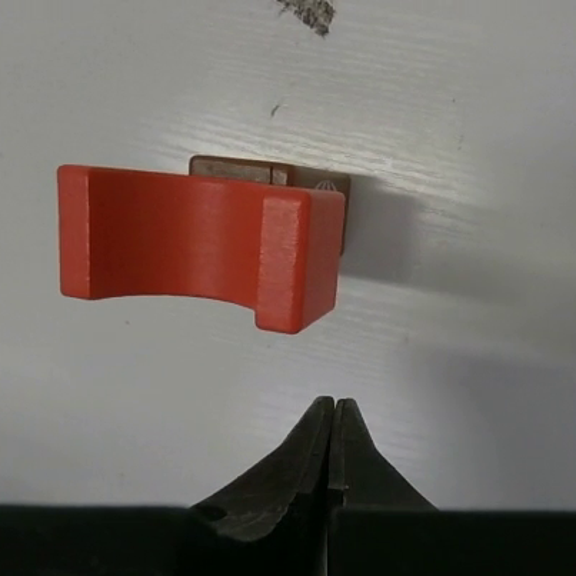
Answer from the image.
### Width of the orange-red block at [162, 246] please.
About 29 mm, judging by the image.

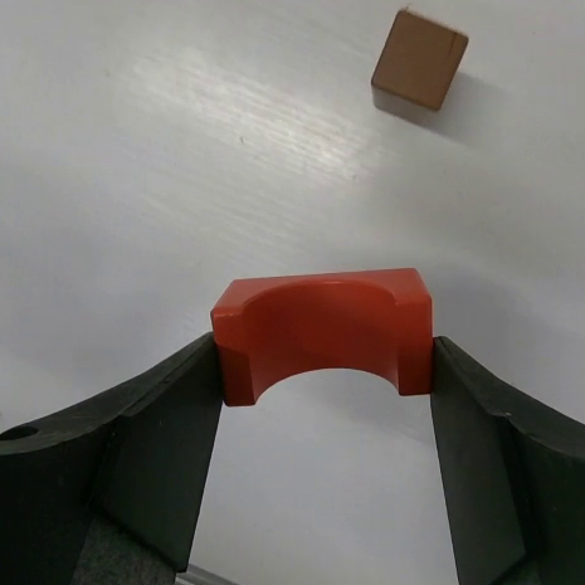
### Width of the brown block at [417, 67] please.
About 29 mm, judging by the image.

